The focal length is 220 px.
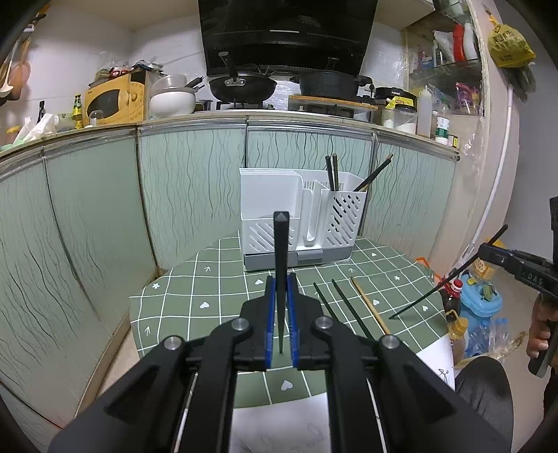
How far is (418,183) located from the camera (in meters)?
0.71

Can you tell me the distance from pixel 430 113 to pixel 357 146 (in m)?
0.43

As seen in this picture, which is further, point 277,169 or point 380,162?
point 380,162

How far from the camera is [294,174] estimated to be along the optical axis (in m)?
0.37

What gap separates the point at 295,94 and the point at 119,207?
108.5 cm

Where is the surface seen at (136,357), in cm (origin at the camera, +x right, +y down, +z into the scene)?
(-53.4, 47.8, 57.0)

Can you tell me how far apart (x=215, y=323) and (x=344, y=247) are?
297 mm

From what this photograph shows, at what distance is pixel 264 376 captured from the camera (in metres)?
0.22

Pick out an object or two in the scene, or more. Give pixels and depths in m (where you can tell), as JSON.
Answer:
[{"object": "green checked table", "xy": [209, 296], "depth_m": 0.338}, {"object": "black chopstick", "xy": [281, 251], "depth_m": 0.098}, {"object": "yellow microwave", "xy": [115, 99]}, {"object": "white utensil holder", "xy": [300, 216], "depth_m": 0.386}]

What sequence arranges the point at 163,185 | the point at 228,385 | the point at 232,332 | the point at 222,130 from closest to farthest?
the point at 228,385 → the point at 232,332 → the point at 222,130 → the point at 163,185

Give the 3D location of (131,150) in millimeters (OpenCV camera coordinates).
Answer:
(-568, -311, 642)

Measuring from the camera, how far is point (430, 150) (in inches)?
25.54

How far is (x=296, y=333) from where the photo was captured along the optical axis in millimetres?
75

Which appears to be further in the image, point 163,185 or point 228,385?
point 163,185

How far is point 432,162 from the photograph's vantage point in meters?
0.67

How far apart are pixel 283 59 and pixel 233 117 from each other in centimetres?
66.6

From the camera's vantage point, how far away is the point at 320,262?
44.0 centimetres

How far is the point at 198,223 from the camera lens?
81.8 centimetres
